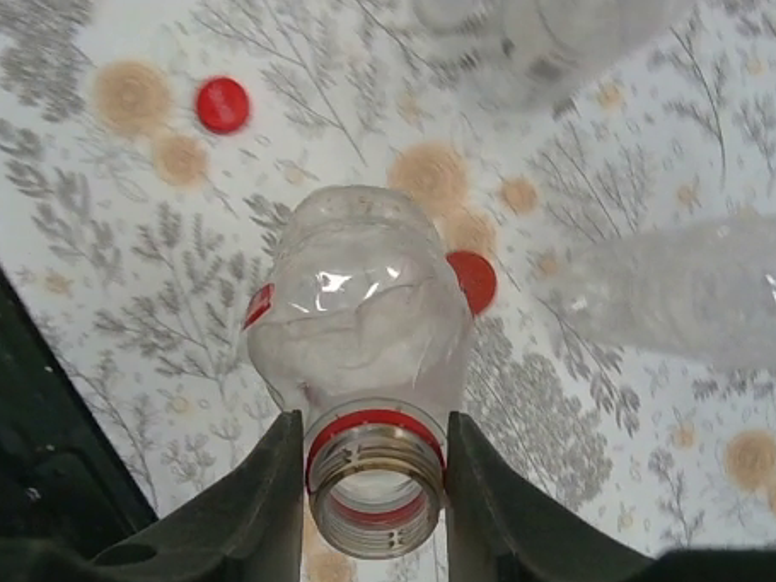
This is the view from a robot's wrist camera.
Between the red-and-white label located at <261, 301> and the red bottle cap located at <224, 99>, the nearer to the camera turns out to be the red-and-white label.
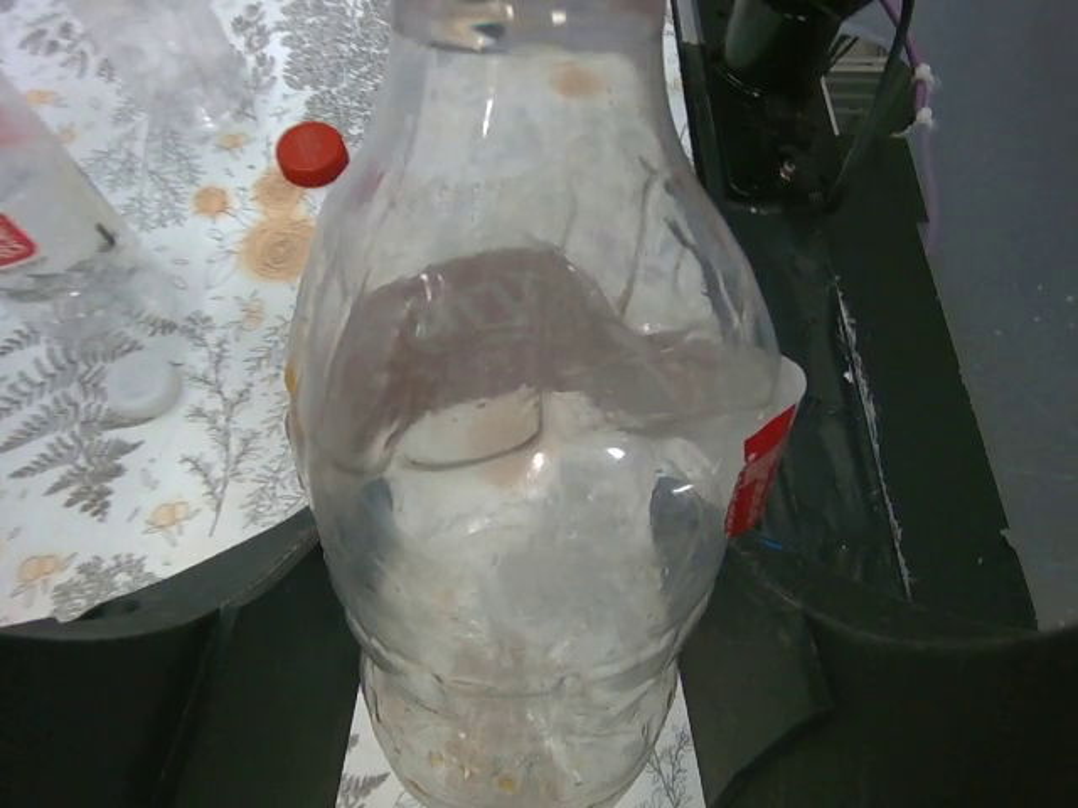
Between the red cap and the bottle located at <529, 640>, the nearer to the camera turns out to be the bottle.
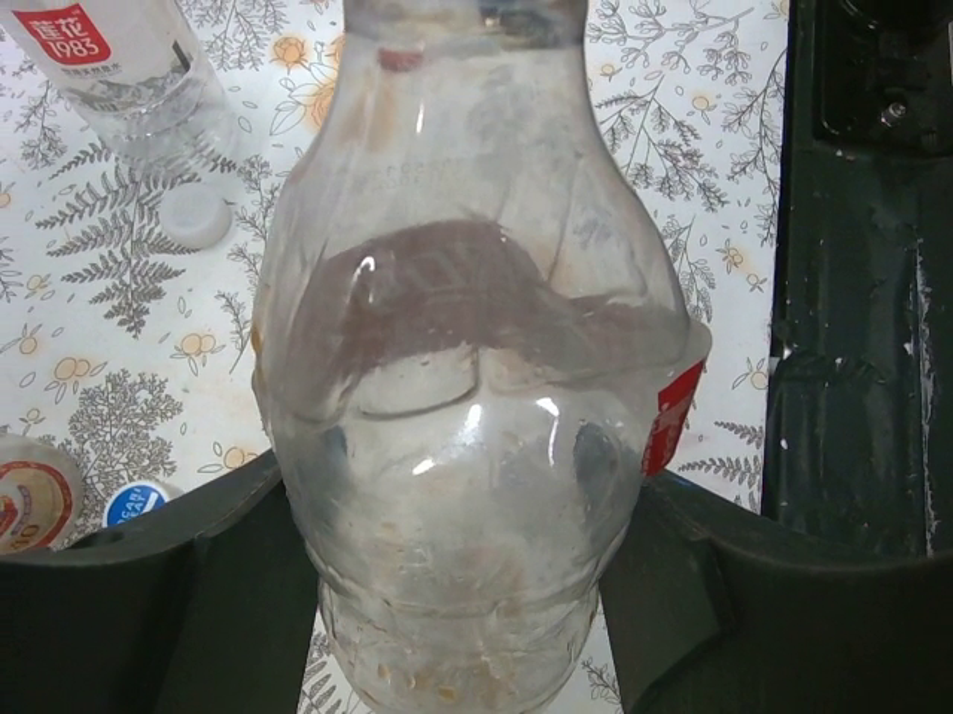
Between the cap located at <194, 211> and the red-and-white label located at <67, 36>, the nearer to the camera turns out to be the red-and-white label.
